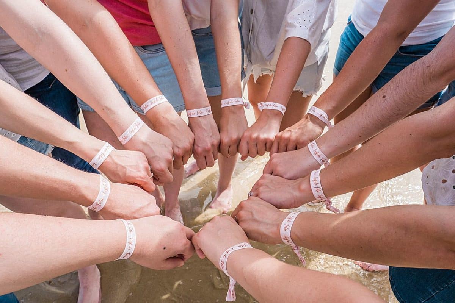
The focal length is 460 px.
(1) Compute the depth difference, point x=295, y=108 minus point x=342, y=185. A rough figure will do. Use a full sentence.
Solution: Point x=295, y=108 is farther from the camera than point x=342, y=185 by 32 centimetres.
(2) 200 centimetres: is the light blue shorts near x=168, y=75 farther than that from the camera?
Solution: no
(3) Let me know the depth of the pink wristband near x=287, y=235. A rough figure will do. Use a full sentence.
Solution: From the viewpoint of this photo, the pink wristband near x=287, y=235 is 90 centimetres away.
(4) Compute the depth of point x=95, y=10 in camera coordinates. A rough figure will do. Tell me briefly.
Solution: The depth of point x=95, y=10 is 93 centimetres.
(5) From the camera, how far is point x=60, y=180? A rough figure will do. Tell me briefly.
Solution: The distance between the lens and point x=60, y=180 is 85 centimetres.
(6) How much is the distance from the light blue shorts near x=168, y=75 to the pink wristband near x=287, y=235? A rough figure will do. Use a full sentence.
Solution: A straight line from the light blue shorts near x=168, y=75 to the pink wristband near x=287, y=235 would be 47 centimetres long.
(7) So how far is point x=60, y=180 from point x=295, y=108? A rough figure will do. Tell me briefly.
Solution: From point x=60, y=180 to point x=295, y=108 it is 66 centimetres.
